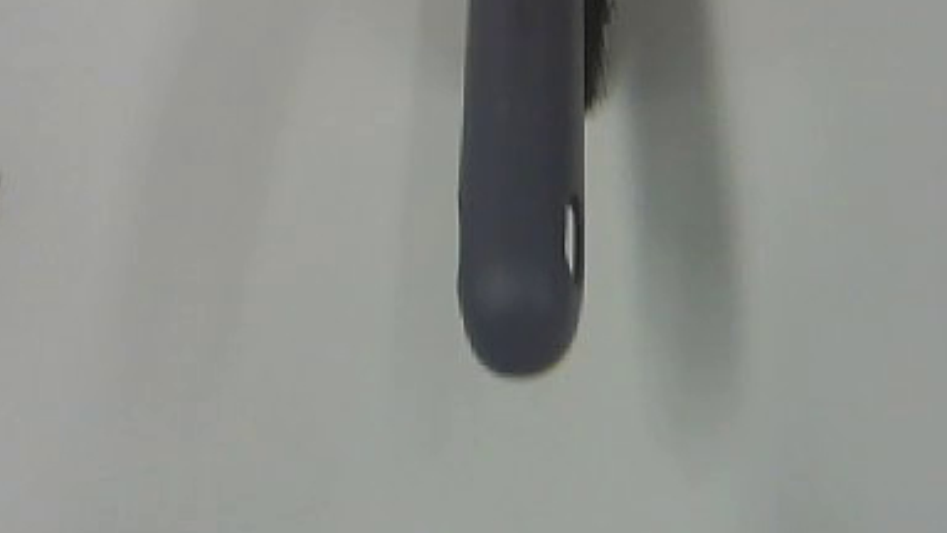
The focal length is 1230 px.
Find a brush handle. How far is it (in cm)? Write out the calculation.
Position in the image: (519, 196)
Endpoints: (466, 81), (579, 83)
Span in pixels = √((579 - 466)² + (83 - 81)²) = 113 px
Real span ≈ 2.6 cm
Distance from the camera = focal length × real span / span in pixels = 1230 × 2.6 / 113 = 28.3 cm
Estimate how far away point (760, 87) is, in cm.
42.5
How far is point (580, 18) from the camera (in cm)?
29.9
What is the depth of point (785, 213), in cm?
41.0
